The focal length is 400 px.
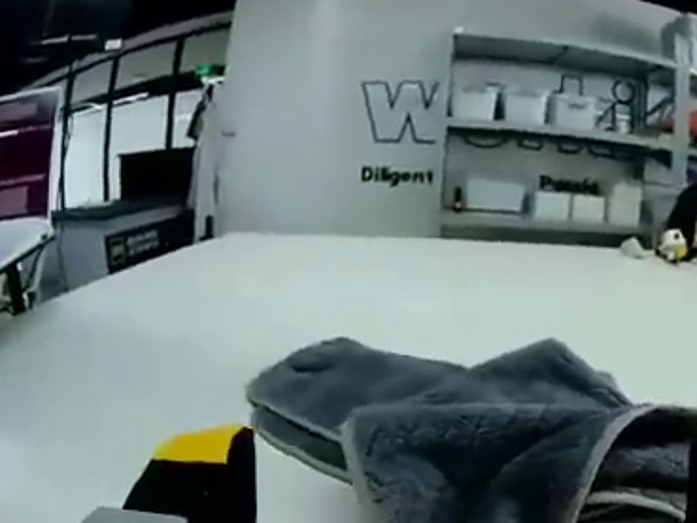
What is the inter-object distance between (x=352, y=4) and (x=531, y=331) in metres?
3.009

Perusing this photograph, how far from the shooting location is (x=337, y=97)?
110.72 inches

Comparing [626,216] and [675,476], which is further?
[626,216]

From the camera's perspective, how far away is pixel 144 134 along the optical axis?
12.470ft

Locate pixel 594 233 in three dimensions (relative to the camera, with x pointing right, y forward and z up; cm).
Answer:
(172.3, 244.5, 20.4)

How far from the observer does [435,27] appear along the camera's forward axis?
100.42 inches

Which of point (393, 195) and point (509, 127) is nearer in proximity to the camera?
point (509, 127)

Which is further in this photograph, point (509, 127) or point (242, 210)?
point (242, 210)

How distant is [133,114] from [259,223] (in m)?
2.380

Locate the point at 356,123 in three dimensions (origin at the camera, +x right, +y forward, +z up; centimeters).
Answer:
(2.1, 282.0, 100.0)

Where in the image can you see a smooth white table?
[101,389]

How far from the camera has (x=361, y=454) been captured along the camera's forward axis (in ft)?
0.636

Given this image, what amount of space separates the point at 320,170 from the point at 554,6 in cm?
221.0

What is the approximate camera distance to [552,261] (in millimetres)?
886

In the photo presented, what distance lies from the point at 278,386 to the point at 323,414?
0.068m

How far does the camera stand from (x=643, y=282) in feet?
2.232

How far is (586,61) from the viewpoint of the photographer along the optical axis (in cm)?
209.1

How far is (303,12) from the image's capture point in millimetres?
2543
